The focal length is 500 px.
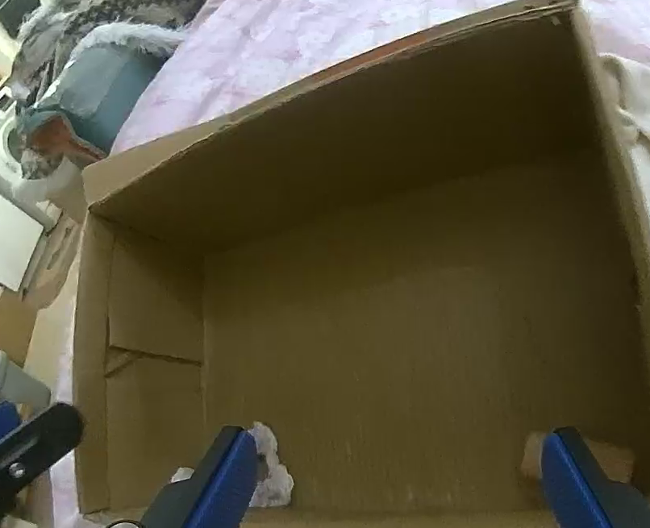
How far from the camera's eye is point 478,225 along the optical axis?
249 mm

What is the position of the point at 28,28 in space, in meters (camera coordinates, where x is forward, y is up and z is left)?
(0.920, 0.557, 0.713)

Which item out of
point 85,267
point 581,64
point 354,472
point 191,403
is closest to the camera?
point 581,64

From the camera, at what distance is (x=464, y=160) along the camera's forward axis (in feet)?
0.806

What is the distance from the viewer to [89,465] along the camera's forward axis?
242 mm

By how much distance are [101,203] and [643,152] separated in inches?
12.51

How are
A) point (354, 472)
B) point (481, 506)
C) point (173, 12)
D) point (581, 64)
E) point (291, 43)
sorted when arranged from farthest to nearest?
point (173, 12) → point (291, 43) → point (354, 472) → point (481, 506) → point (581, 64)

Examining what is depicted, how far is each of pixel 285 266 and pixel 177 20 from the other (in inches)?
24.00

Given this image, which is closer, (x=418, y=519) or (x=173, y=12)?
(x=418, y=519)

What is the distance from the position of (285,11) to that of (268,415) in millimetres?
696

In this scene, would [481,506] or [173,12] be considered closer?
[481,506]

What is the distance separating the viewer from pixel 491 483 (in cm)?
20.7

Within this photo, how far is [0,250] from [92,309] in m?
2.640

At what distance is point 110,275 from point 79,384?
7.0cm

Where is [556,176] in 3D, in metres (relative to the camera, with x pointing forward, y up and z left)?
(0.230, 0.046, -0.116)

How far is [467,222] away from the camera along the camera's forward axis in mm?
253

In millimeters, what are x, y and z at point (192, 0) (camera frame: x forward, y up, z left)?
(730, 440, 235)

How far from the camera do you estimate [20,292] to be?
2354 mm

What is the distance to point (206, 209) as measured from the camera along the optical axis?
11.61 inches

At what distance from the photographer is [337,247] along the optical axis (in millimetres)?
297

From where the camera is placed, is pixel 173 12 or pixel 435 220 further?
pixel 173 12

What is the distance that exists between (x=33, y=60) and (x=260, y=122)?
981 millimetres

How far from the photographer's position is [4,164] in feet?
7.881
